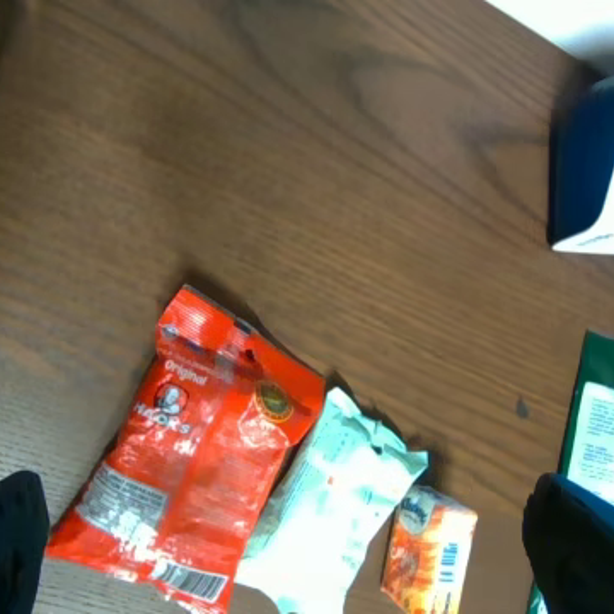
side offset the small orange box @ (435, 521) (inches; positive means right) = 4
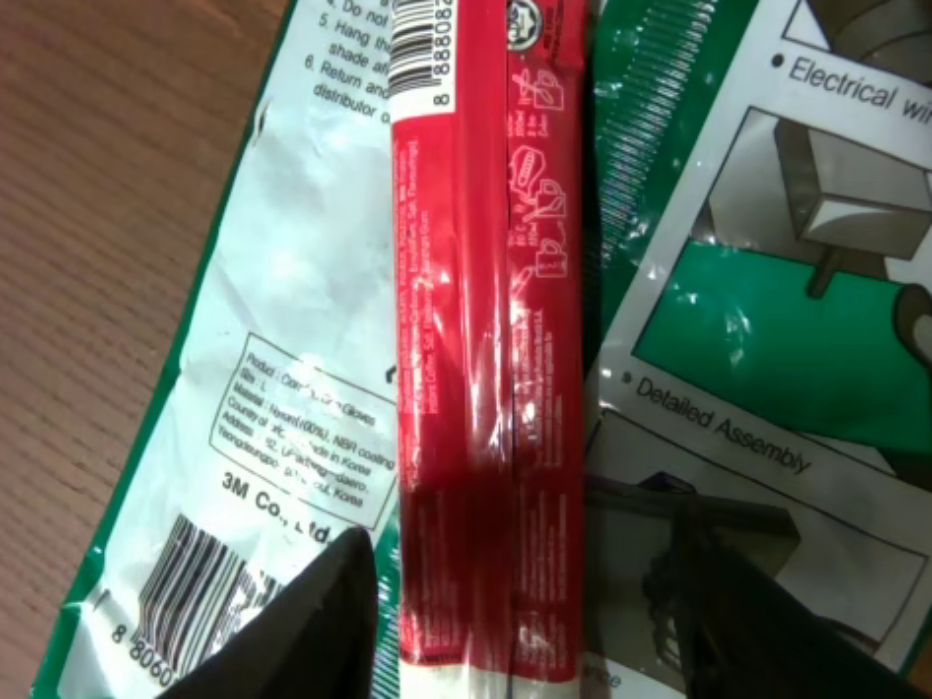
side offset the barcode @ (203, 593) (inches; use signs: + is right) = -2
